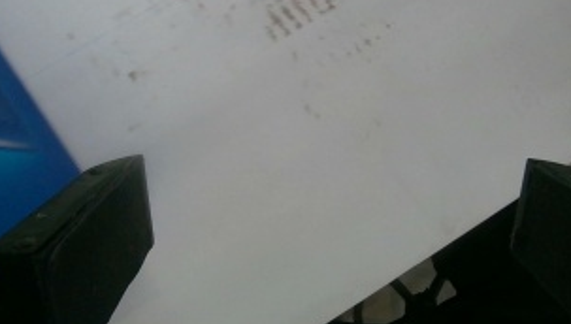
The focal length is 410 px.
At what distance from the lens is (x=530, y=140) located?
1.167 ft

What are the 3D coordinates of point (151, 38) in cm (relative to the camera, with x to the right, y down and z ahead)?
(-10.8, -10.0, 32.8)

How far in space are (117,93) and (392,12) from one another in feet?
0.781

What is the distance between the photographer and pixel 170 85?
1.084 feet

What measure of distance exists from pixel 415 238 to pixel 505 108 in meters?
0.139

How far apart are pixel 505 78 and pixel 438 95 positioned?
64 mm

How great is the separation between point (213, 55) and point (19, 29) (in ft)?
0.503

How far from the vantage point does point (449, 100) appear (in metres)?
0.349

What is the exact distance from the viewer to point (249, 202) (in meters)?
0.339

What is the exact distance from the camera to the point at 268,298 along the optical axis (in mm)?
344

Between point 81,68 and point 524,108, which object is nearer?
point 81,68

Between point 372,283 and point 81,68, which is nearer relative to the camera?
point 81,68

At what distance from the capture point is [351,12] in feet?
1.114

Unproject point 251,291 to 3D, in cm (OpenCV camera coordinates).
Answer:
(-2.8, 10.6, 34.2)

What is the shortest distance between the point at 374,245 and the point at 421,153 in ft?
0.290

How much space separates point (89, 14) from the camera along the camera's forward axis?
323 millimetres

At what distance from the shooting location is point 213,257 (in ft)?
1.112

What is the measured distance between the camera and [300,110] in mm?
340

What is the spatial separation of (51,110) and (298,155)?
20.1cm

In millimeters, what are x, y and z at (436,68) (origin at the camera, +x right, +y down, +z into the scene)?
(130, -80, 347)
